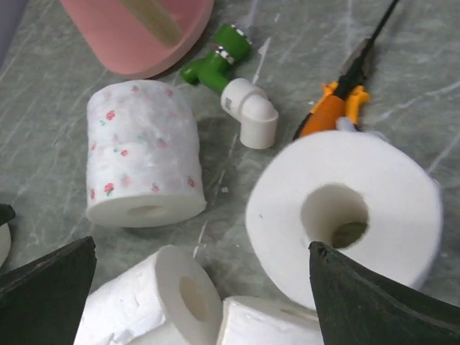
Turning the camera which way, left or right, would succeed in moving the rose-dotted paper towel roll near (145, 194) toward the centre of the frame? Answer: left
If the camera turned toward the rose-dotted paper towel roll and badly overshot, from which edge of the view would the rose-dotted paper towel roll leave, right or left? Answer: right
